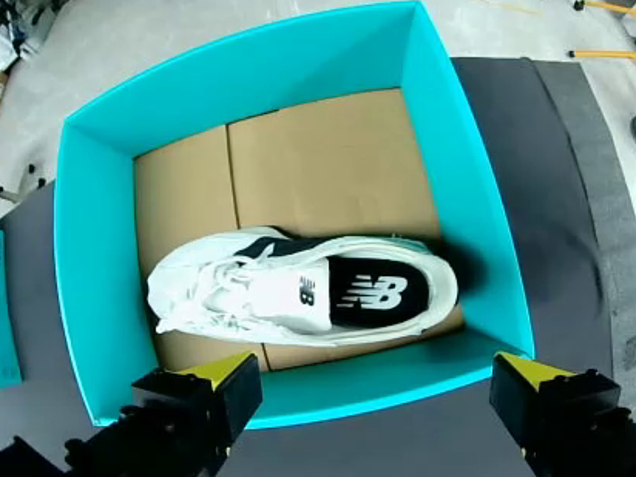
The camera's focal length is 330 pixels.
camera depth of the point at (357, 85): 33.3 centimetres.
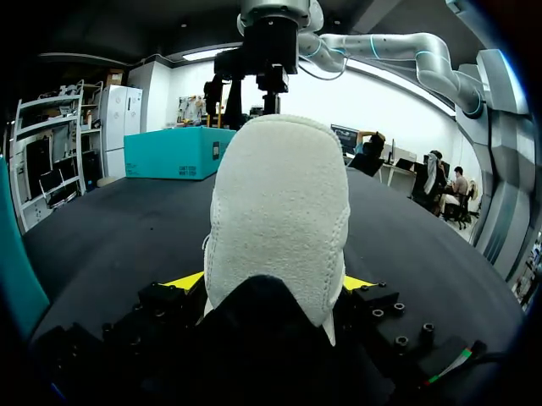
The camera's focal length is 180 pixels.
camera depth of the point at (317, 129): 7.4 centimetres.
